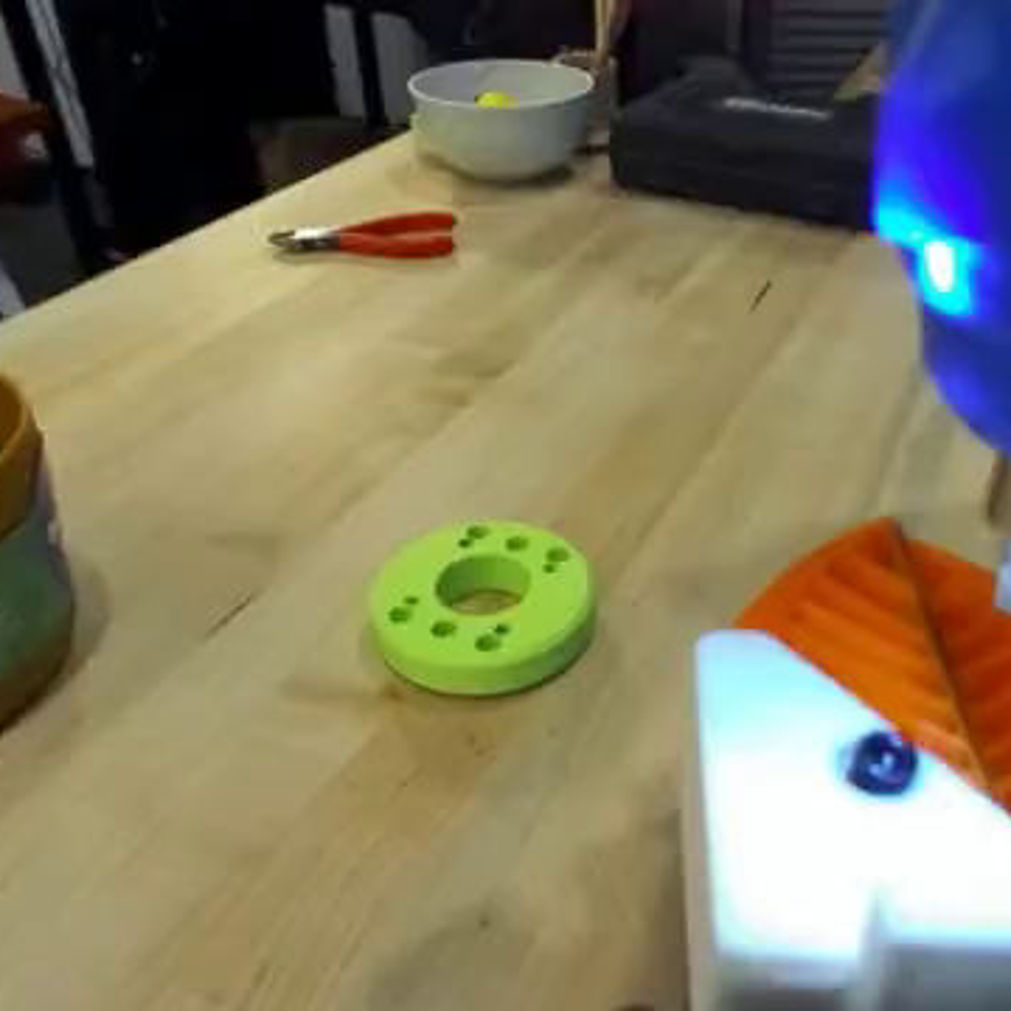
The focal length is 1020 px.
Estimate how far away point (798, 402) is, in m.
0.57
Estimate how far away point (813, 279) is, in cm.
70.8
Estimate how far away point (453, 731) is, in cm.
37.3
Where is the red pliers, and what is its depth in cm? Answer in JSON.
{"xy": [408, 237], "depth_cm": 74.3}
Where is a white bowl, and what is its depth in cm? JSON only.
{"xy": [501, 141], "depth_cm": 80.3}
